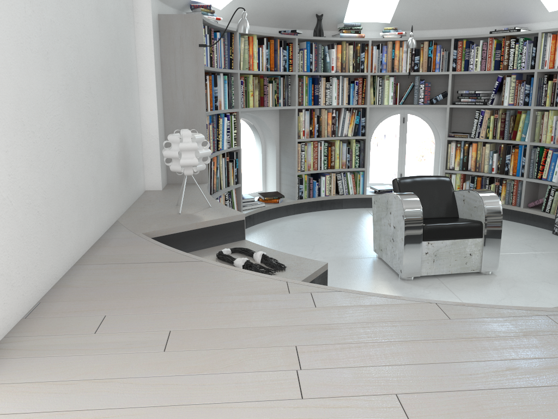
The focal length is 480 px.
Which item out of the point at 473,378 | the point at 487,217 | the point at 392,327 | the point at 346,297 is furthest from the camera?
the point at 487,217

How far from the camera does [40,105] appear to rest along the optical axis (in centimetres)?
187

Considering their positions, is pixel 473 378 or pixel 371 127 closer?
pixel 473 378

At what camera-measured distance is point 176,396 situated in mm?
1244

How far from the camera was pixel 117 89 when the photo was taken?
3025 millimetres

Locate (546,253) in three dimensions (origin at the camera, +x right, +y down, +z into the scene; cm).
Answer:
(243, 53, 440)

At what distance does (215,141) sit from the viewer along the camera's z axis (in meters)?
4.47

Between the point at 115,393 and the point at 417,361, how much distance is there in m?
0.84

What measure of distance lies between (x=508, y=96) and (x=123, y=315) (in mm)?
5020

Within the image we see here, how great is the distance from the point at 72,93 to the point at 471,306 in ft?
6.32

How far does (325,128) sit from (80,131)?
3851mm

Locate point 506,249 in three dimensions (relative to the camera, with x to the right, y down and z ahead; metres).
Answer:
(2.13, 0.51, 4.52)

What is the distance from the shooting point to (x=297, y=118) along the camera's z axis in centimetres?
557

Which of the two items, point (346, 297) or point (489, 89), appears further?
point (489, 89)

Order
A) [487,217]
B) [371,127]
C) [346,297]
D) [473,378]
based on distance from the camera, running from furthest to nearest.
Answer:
1. [371,127]
2. [487,217]
3. [346,297]
4. [473,378]

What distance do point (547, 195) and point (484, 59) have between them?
1.63m

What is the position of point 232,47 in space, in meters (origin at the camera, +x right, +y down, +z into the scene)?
(-0.46, -1.45, 4.73)

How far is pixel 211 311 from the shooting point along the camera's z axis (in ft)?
5.65

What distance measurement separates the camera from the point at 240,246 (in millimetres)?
2994

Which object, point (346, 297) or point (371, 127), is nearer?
point (346, 297)

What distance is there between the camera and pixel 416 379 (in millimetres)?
1312

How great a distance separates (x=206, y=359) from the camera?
1415 millimetres

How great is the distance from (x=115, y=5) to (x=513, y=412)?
2.99 metres
